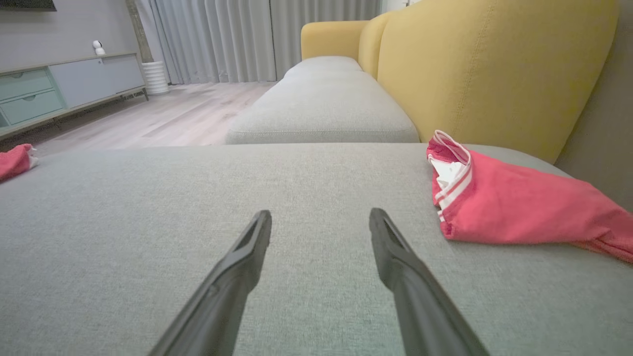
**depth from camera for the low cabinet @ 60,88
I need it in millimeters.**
1792 millimeters

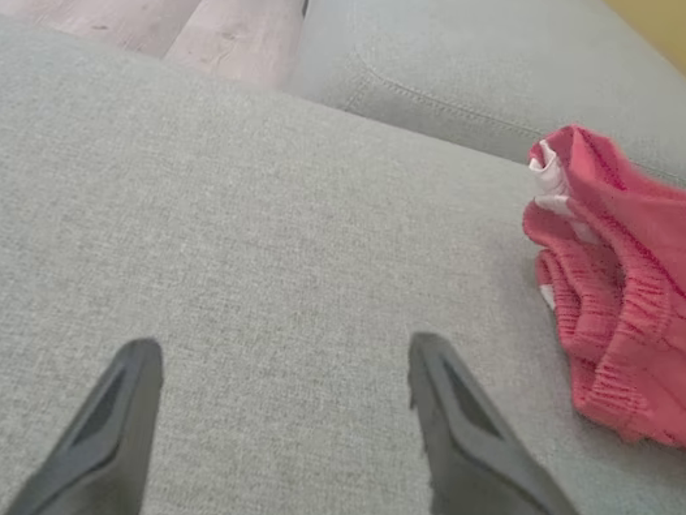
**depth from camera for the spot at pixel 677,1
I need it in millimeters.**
1216 millimeters

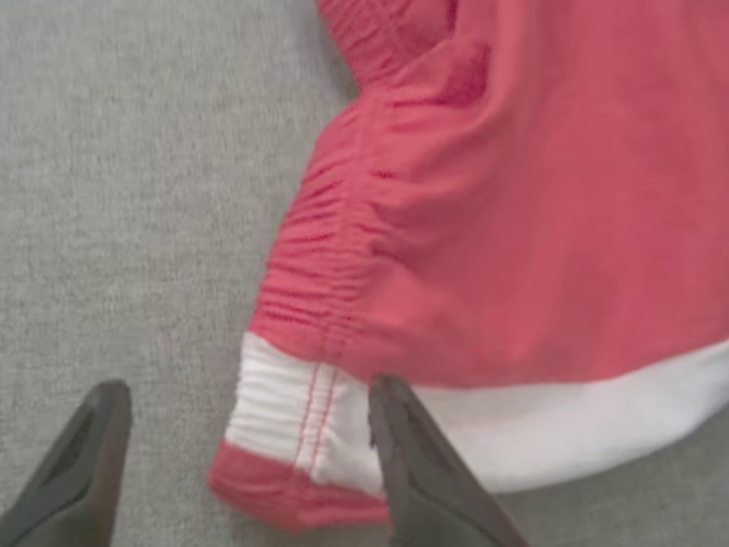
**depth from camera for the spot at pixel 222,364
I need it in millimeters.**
137 millimeters

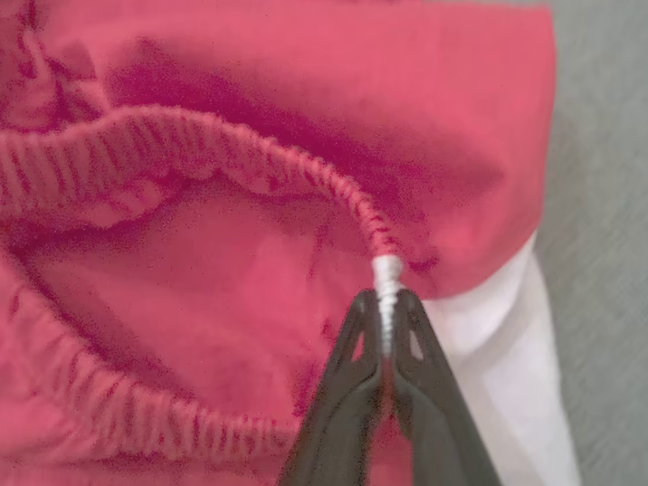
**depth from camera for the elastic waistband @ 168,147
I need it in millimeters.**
109 millimeters

